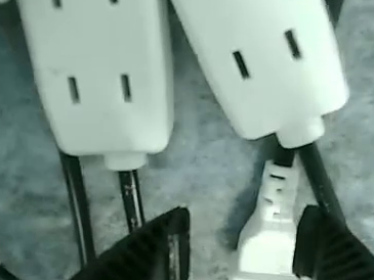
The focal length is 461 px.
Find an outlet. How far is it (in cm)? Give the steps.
Position in the image: (250, 13)
Edge pixels: (192, 48), (325, 1)
Size in the image = sqrt((325 - 192)^2 + (48 - 1)^2) = 141 px
Real size ≈ 3.0 cm
Distance from the camera = focal length * real size / size in the image = 461 * 3.0 / 141 = 9.8 cm
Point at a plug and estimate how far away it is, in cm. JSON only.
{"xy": [270, 248], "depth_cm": 13.4}
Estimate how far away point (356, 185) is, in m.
0.135
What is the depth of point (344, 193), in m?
0.136
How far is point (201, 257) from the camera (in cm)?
14.5
